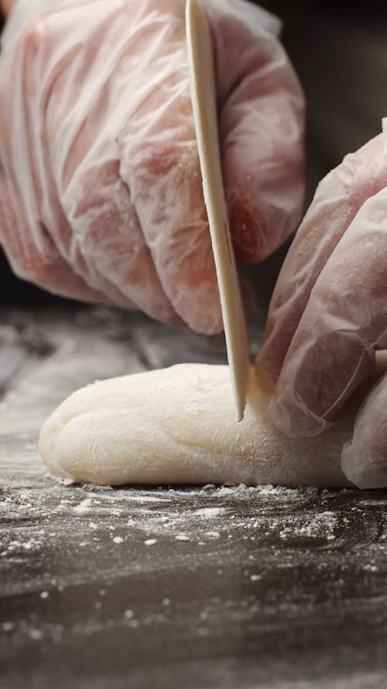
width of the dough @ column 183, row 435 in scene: 38mm
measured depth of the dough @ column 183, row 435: 374mm
